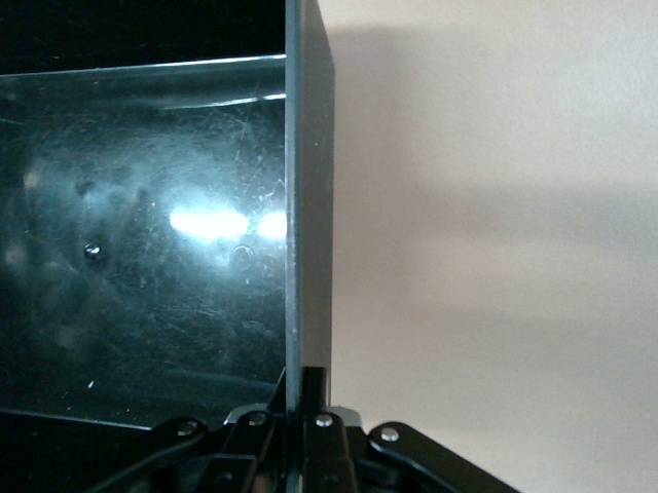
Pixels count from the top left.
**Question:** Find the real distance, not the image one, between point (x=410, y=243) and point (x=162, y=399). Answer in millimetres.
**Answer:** 185 millimetres

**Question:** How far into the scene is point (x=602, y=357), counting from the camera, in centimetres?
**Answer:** 24.1 centimetres

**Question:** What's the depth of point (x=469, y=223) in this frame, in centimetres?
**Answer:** 22.9 centimetres

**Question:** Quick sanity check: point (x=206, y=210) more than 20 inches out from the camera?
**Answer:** no

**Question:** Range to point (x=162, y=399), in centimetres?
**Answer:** 25.3 centimetres

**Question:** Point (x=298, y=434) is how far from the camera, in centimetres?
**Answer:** 12.3 centimetres

